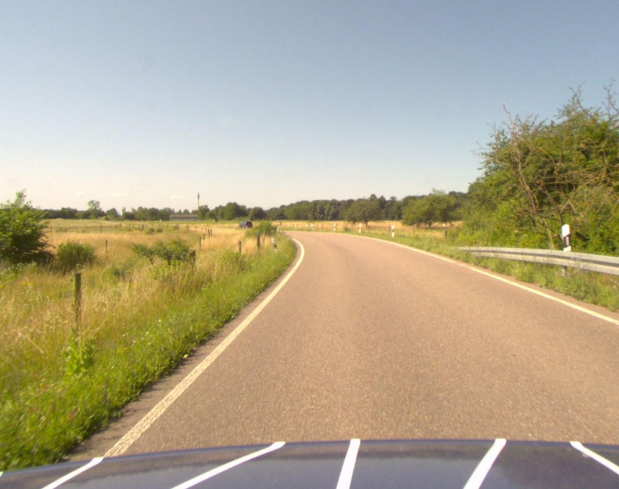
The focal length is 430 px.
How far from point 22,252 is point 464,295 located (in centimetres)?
1886

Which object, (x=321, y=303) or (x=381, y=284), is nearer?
(x=321, y=303)

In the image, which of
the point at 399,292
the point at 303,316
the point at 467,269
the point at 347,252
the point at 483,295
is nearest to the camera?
the point at 303,316

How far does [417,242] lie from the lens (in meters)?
24.3

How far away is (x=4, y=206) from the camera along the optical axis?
20159 millimetres

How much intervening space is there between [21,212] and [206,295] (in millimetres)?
14730

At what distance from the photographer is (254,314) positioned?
8.25 meters

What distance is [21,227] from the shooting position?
19514mm

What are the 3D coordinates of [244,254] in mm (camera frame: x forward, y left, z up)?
(20967, 2904, -466)

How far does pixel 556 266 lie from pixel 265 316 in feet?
20.2

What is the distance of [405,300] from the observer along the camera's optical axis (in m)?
8.56

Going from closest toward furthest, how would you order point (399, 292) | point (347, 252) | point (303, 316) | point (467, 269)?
point (303, 316), point (399, 292), point (467, 269), point (347, 252)

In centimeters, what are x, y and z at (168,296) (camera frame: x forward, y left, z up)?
(1049, 316, -118)

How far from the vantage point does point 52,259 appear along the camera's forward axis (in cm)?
2079

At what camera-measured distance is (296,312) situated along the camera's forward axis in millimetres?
8139

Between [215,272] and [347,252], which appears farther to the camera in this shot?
[347,252]

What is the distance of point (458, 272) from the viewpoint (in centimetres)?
1232

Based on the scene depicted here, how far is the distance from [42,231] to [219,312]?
15492mm

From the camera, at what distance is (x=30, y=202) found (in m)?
20.9

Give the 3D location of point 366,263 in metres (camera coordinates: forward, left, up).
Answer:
(15.84, -2.25, -0.70)

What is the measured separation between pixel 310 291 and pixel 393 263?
6.03 meters

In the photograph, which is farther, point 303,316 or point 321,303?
point 321,303

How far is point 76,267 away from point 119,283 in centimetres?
521
